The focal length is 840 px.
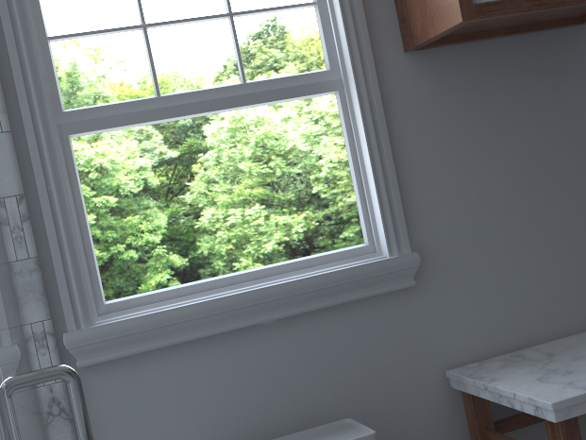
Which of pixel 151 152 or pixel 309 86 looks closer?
pixel 309 86

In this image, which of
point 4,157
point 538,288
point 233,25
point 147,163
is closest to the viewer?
point 4,157

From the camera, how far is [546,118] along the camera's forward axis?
261cm

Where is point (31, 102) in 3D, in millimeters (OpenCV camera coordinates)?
(-672, -302, 2153)

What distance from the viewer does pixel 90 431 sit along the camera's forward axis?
1355 mm

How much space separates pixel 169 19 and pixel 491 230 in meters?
13.5

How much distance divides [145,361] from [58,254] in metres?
0.37

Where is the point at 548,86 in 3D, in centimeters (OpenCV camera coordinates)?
(80, -42, 262)

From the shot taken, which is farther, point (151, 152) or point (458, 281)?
point (151, 152)

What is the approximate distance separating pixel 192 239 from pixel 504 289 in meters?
12.2

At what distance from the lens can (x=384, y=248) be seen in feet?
7.99

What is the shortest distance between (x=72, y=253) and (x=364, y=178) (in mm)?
860

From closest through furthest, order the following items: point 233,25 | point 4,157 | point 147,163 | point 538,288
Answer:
point 4,157 < point 233,25 < point 538,288 < point 147,163

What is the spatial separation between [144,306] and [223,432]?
408 mm

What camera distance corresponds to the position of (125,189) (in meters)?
14.5

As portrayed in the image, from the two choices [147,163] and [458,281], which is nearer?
[458,281]

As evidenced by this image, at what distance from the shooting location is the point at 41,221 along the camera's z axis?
217 centimetres

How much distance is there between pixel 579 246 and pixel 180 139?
1258 centimetres

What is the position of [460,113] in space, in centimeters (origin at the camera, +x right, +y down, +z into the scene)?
(51, -32, 253)

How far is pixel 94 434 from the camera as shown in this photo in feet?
7.18

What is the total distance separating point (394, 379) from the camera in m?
2.44

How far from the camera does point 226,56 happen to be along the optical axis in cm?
1518

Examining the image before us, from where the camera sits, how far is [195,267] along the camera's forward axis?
568 inches
